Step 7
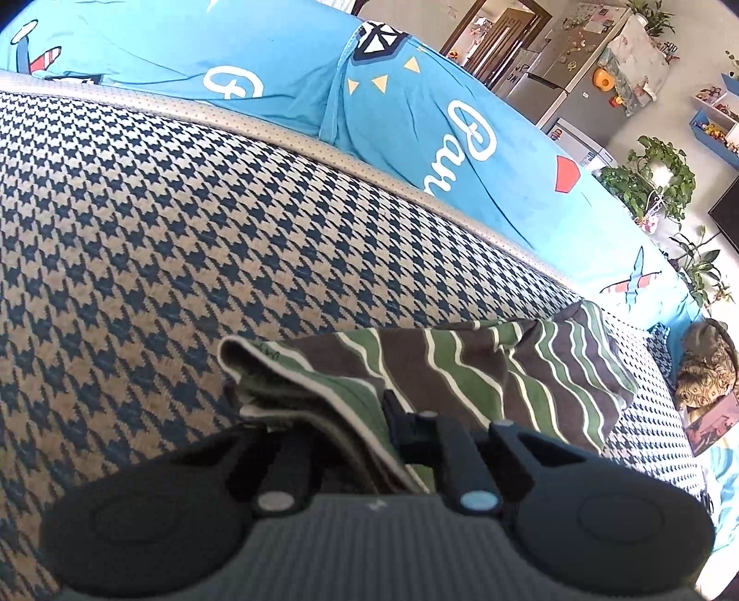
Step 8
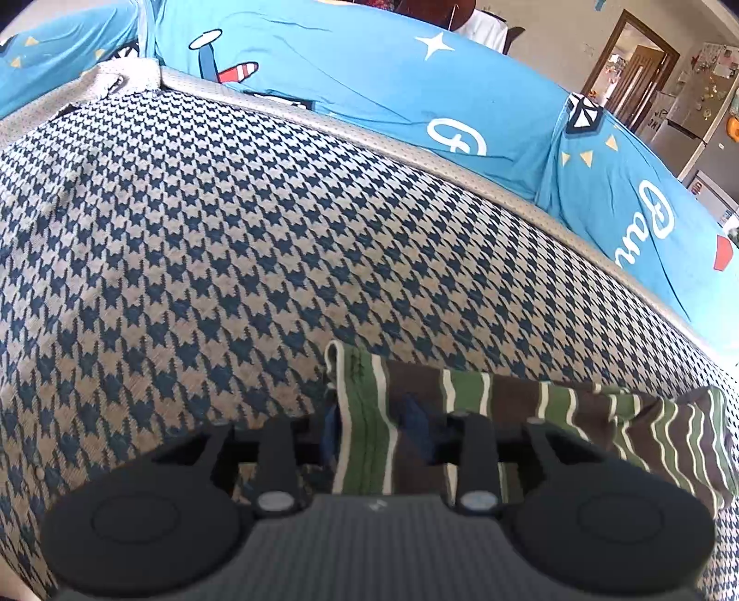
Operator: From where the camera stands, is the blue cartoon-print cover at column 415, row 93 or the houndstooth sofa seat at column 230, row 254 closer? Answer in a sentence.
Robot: I'd say the houndstooth sofa seat.
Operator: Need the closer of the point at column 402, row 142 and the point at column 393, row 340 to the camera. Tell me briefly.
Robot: Closer: the point at column 393, row 340
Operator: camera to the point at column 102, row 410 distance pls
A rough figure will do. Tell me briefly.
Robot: Close to 0.13 meters.
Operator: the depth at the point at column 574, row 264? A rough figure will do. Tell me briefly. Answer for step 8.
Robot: 0.35 meters or so.
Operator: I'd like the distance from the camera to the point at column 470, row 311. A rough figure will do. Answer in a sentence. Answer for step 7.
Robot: That's 0.32 meters.
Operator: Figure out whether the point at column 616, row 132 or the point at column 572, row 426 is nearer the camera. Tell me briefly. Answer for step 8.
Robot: Looks like the point at column 572, row 426.
